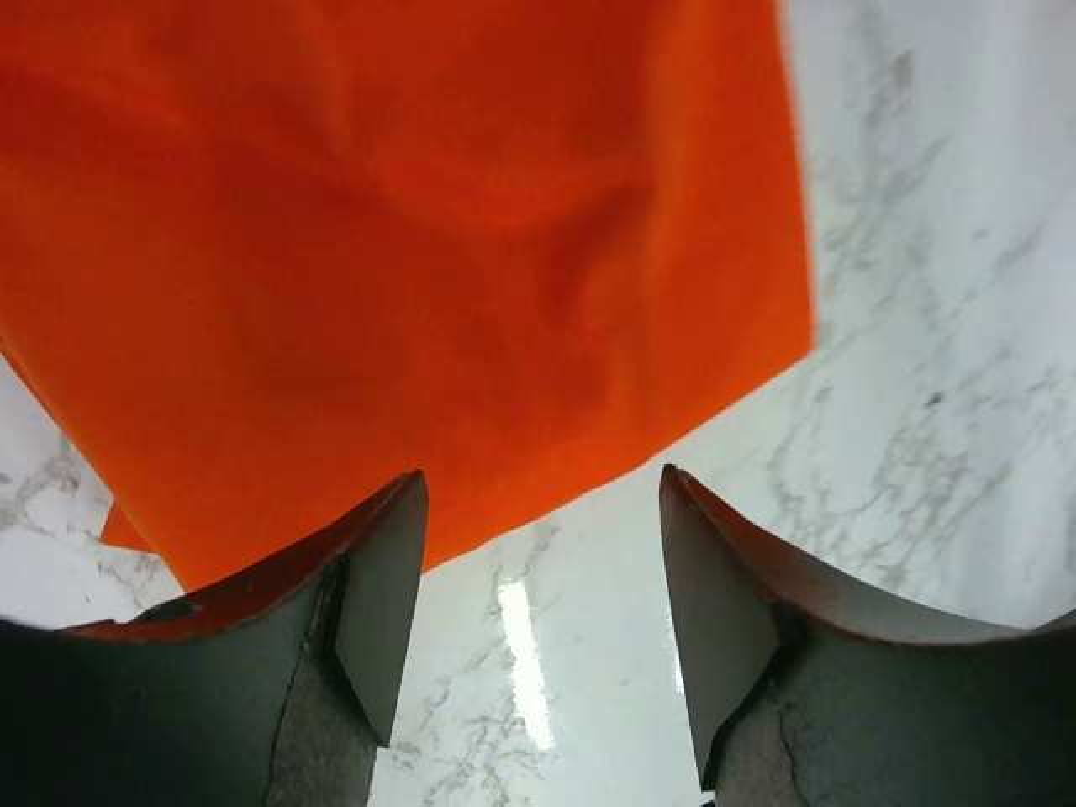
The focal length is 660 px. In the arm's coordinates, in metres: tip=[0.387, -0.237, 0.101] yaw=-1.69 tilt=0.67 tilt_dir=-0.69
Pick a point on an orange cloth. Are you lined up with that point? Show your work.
Orange cloth: at (330, 247)
Spot straight below the gripper: (462, 406)
Offset right in the image: about -0.034 m
Offset up in the image: about 0.048 m
Image right, in the arm's axes = (cos(yaw), sin(yaw)) = (cos(-1.69), sin(-1.69)) = (-0.119, -0.993)
Image up, in the arm's axes = (-sin(yaw), cos(yaw)) = (0.993, -0.119)
Move = offset right * image right + offset up * image up = -0.034 * (-0.119, -0.993) + 0.048 * (0.993, -0.119) = (0.052, 0.028) m
Target = tip + move = (0.387, -0.237) + (0.052, 0.028) = (0.439, -0.209) m
Distance to move = sqrt(0.052^2 + 0.028^2) = 0.059 m
Lined up (within 0.02 m)? 0.059 >= 0.02, so no
